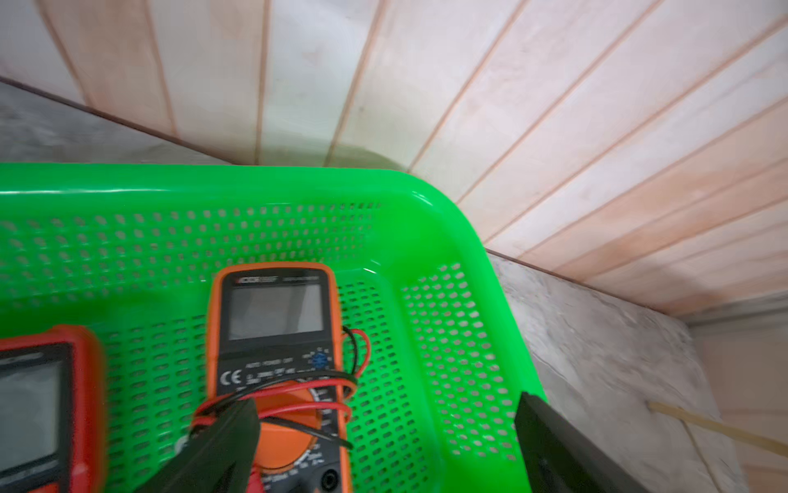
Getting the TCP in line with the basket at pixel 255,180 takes 0.073 m left and 0.052 m up.
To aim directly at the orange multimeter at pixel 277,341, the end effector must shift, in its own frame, down.
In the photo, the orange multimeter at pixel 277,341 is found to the left of the gripper.
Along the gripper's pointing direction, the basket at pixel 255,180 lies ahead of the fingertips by 0.091 m.
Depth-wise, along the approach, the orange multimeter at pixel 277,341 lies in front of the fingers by 0.067 m.
